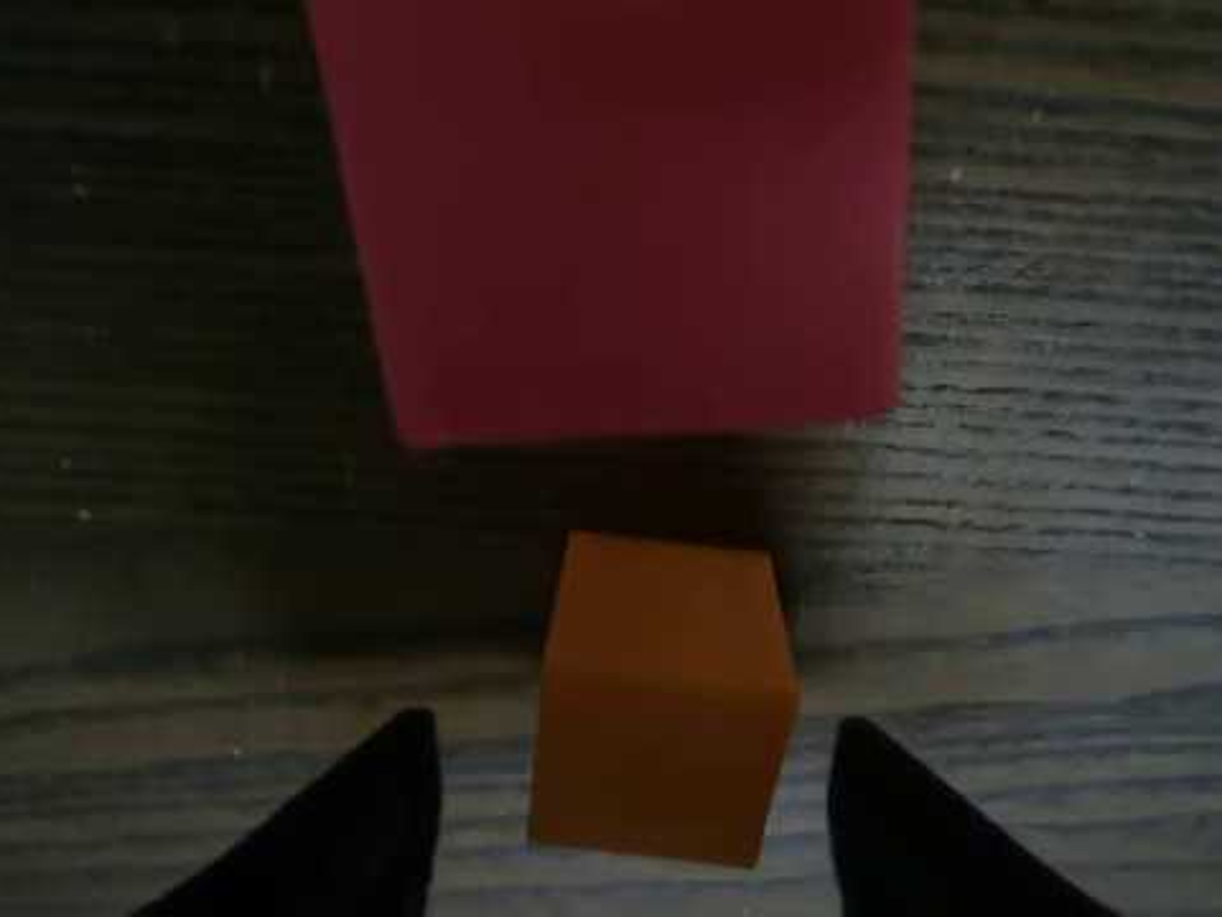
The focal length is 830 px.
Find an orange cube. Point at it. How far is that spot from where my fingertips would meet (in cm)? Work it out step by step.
Where the fingertips would meet: at (625, 766), depth ≈ 9.6 cm
Orange cube: at (668, 683), depth ≈ 8.0 cm
Ahead = object depth - fingertip depth = 8.0 - 9.6 = -1.6 cm
Right of the fingertips ≈ 0.4 cm
Down from the fingertips ≈ -1.4 cm
Distance = √(ahead² + right² + down²) = √((-1.6)² + 0.4² + (-1.4)²) = 2.2 cm
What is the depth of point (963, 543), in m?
0.102
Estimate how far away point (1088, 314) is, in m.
0.090
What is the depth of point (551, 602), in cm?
10.8
